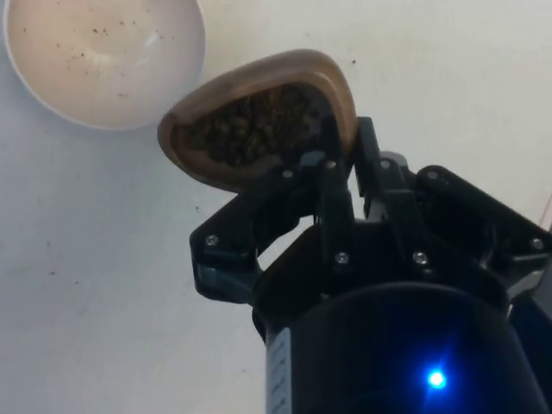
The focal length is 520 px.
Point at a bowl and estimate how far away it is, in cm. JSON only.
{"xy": [103, 59], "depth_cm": 37.6}
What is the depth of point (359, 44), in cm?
42.4
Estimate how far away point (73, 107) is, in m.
0.353
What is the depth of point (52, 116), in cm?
39.6
